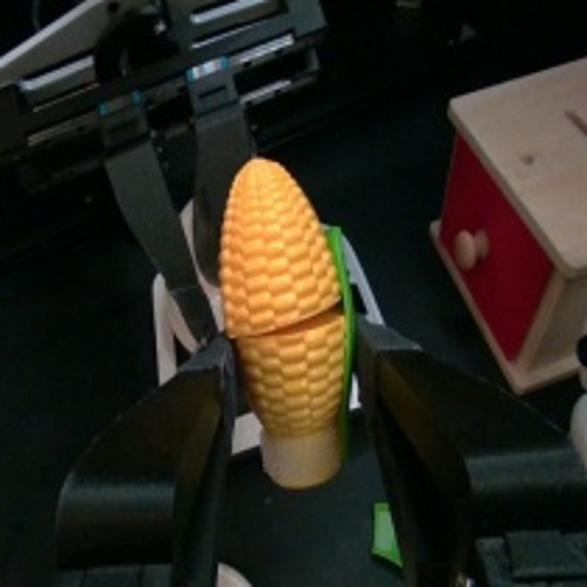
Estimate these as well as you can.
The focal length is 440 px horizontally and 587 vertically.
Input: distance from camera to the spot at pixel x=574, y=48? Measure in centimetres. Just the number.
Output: 41.6
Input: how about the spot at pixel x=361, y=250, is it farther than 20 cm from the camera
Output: yes
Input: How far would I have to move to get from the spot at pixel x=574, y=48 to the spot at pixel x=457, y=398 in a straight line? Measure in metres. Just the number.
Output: 0.438
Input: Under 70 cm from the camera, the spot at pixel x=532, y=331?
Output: yes
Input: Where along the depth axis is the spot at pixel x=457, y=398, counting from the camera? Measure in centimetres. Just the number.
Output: 9.1
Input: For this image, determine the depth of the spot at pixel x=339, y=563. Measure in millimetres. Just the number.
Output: 269
